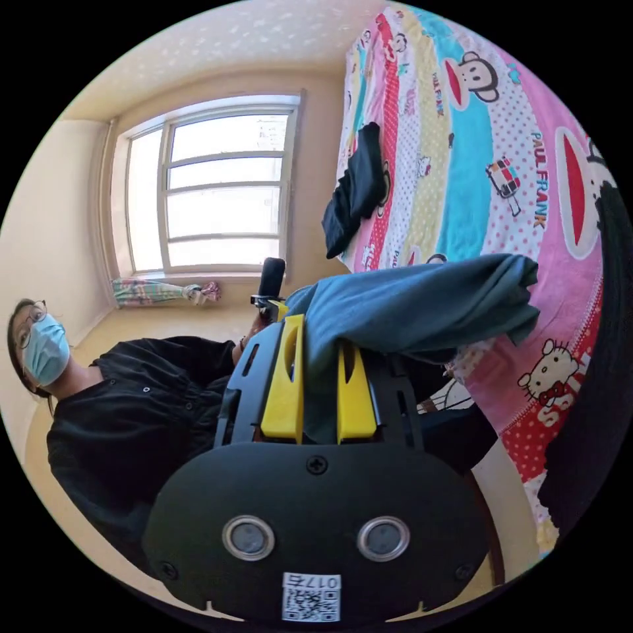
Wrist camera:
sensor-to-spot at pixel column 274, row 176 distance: 160 centimetres
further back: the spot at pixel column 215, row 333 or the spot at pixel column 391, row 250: The spot at pixel column 215, row 333
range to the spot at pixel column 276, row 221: 190 centimetres
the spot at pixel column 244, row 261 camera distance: 210 centimetres
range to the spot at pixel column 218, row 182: 153 centimetres
